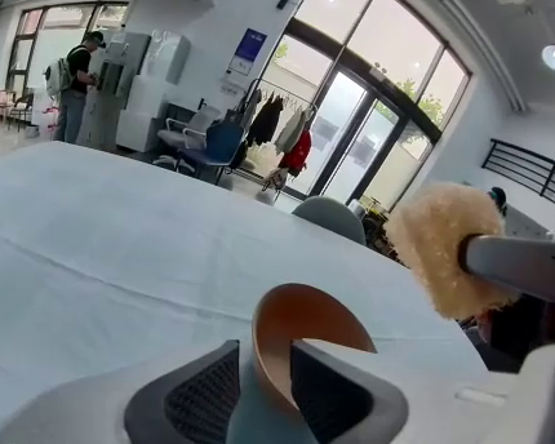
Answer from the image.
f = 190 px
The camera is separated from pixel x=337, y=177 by 145 inches.
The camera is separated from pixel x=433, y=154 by 134 inches.
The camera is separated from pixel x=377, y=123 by 129 inches.
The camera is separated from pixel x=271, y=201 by 115 inches.
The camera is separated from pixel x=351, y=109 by 123 inches.
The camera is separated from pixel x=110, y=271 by 6 inches.
